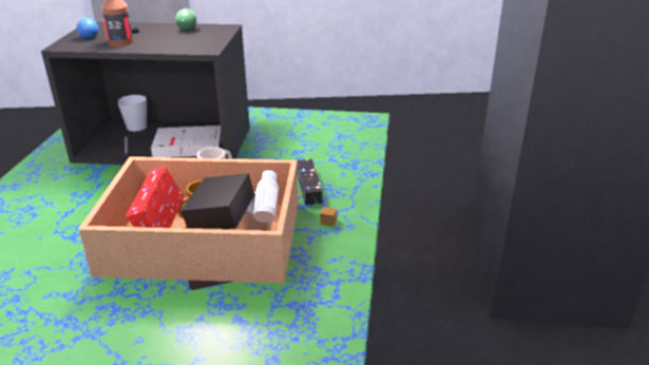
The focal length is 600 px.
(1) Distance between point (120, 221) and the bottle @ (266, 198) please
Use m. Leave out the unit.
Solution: 0.36
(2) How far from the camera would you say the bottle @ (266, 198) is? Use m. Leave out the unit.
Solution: 1.25
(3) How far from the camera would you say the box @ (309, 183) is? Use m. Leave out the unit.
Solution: 1.49
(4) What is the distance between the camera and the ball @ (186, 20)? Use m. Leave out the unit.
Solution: 1.60
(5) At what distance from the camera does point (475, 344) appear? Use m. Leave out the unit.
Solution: 2.14
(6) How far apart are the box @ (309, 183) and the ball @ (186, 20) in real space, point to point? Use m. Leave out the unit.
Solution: 0.56
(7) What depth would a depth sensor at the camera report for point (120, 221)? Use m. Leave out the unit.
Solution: 1.36
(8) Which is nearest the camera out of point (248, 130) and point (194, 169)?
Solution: point (194, 169)
